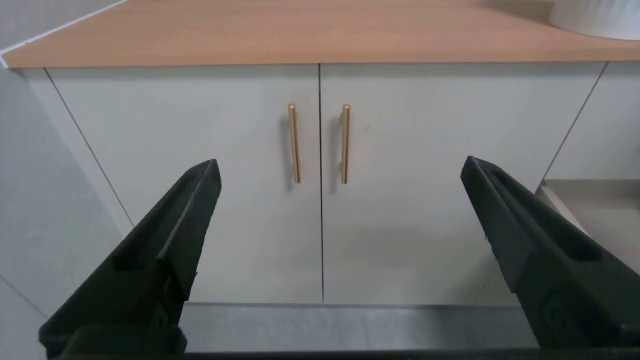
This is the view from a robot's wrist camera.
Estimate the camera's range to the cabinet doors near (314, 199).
65.0 centimetres
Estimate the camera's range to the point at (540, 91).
49.4 centimetres
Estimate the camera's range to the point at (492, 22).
56.6 centimetres
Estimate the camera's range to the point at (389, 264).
79.5 centimetres
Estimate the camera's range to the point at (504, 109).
51.3 centimetres
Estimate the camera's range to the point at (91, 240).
64.4 centimetres
